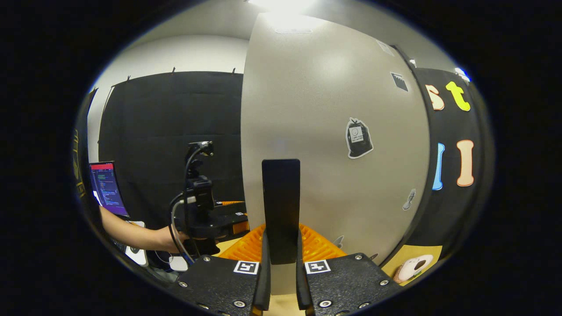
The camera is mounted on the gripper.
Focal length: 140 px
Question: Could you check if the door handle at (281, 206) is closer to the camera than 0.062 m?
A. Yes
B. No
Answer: B.

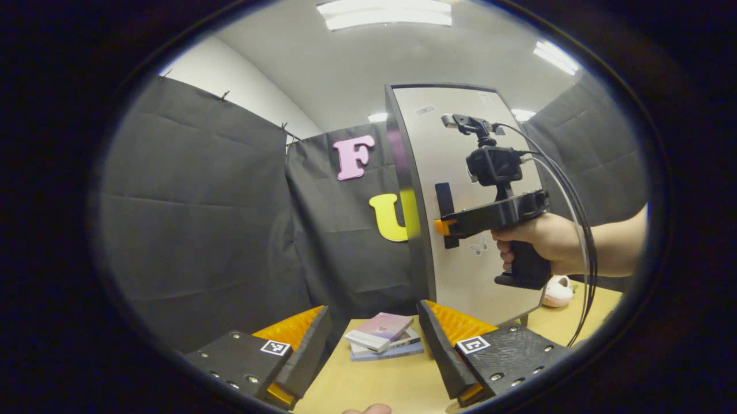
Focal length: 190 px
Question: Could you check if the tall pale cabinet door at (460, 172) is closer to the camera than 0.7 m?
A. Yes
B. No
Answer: A.

